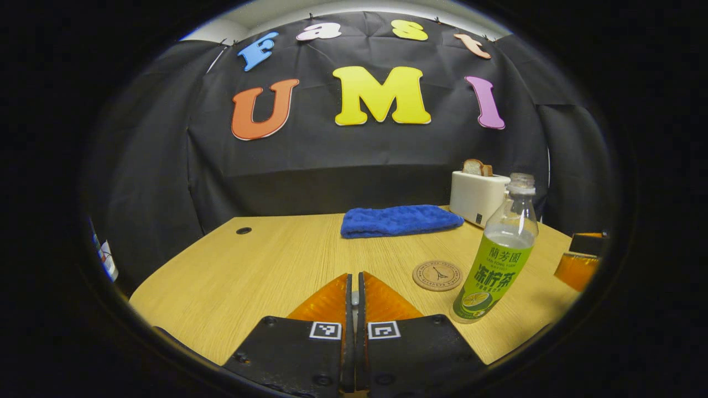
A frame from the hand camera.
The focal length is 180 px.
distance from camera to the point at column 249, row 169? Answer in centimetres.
Looks like 56.9 centimetres.

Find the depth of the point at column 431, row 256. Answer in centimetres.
Roughly 31.8 centimetres.

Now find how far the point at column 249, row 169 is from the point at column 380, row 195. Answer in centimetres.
It's about 49.6 centimetres.

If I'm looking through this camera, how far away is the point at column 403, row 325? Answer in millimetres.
Roughly 67 millimetres from the viewpoint.

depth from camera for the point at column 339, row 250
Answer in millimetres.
Roughly 377 millimetres.

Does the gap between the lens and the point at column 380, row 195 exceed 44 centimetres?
Yes.

